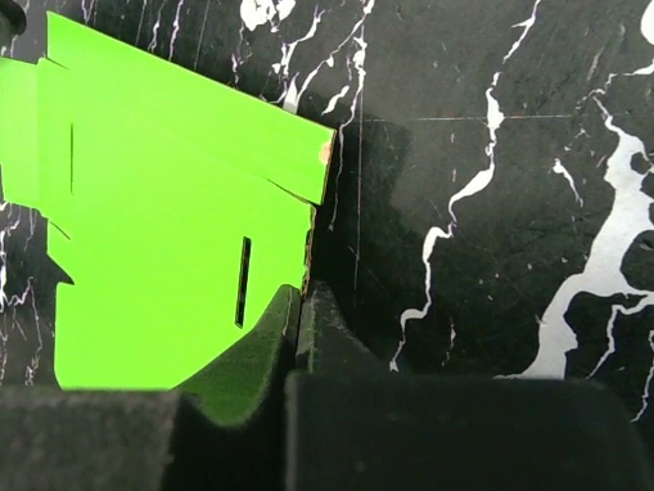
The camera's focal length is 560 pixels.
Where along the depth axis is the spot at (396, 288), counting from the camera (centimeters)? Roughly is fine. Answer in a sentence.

The spot at (396, 288) appears at a camera distance of 16 cm.

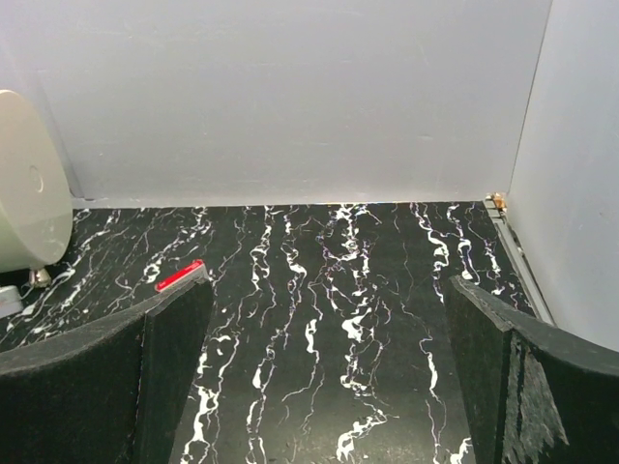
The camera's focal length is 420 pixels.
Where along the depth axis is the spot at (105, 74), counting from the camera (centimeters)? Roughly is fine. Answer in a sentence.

The spot at (105, 74) appears at a camera distance of 69 cm.

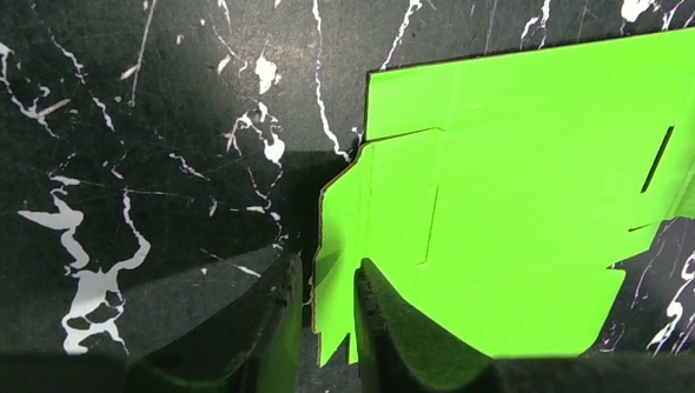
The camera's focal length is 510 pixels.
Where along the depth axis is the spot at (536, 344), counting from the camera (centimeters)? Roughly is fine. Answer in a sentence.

The spot at (536, 344) appears at a camera distance of 28 cm.

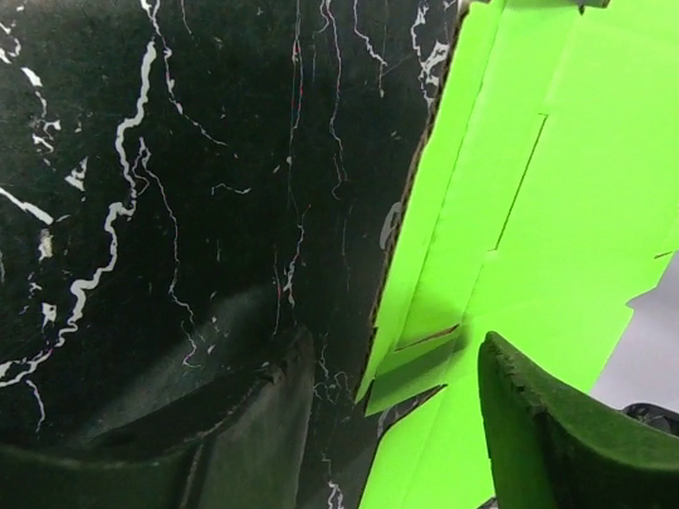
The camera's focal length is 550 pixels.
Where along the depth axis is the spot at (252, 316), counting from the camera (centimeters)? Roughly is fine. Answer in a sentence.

The spot at (252, 316) appears at a camera distance of 17 cm.

